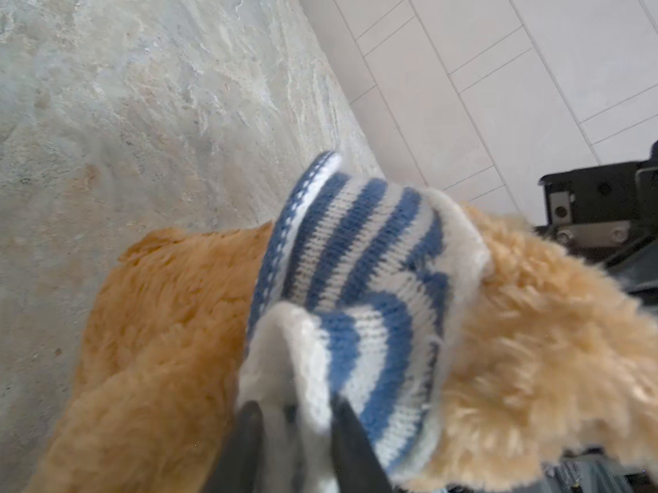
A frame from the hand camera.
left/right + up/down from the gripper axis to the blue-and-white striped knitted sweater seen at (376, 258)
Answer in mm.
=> 20mm right / 34mm up
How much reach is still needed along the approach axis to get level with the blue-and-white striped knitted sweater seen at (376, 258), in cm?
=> 1.4cm
